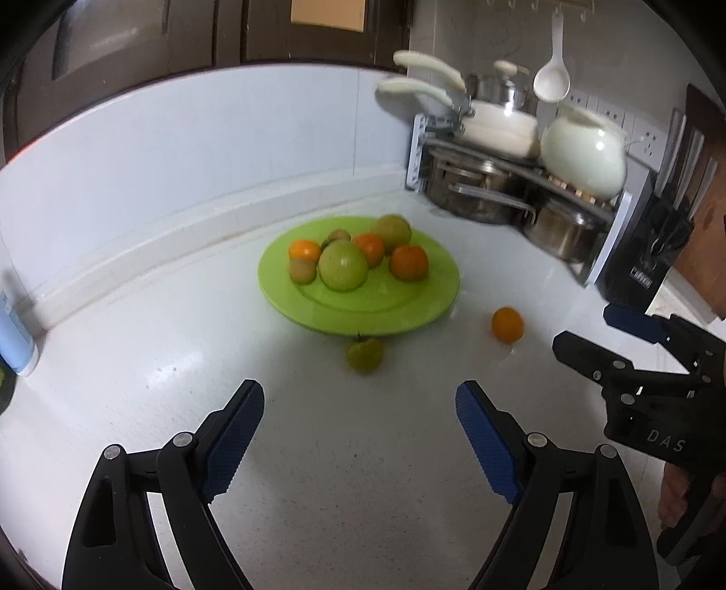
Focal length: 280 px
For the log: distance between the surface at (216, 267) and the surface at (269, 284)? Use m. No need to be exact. approximately 0.11 m
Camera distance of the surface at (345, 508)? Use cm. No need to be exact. approximately 14 cm
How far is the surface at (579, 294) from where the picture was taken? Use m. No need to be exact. approximately 0.33 m
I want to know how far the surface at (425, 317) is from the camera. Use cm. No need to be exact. approximately 25 cm
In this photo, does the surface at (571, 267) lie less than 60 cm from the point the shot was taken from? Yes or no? yes
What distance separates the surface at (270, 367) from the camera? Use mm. approximately 221 mm
